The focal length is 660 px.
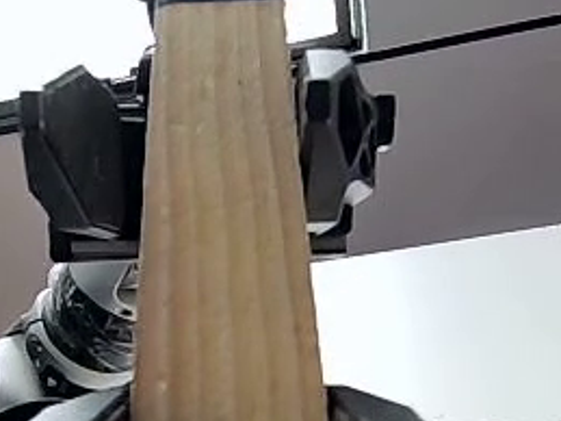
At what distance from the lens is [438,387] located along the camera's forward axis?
1.763 ft

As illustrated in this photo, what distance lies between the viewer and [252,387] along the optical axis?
0.090 m

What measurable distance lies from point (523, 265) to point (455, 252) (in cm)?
9.5

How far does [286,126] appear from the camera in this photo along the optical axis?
13.0 cm

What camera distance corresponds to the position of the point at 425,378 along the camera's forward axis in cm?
55.3

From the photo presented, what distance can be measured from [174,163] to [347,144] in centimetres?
6.0

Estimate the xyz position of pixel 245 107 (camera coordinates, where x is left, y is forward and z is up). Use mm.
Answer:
(7, 133, 19)

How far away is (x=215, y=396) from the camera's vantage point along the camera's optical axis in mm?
89

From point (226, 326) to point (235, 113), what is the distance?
0.048 m

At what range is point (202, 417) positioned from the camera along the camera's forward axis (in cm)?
8.7

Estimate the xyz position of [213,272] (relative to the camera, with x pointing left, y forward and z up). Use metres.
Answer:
(0.011, 0.106, -0.010)

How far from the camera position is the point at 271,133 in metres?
0.129

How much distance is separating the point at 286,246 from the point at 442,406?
0.443 meters

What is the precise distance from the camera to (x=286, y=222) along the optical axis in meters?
0.114

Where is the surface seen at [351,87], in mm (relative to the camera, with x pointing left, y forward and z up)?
(-18, 183, 30)

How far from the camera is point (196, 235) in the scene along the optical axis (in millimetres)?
111
